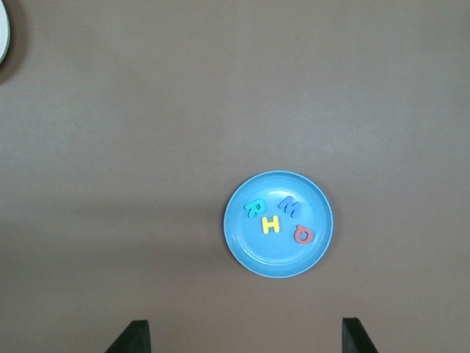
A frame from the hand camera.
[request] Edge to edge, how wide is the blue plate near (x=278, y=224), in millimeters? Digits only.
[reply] 199
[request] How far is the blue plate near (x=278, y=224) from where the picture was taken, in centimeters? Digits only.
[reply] 61.3
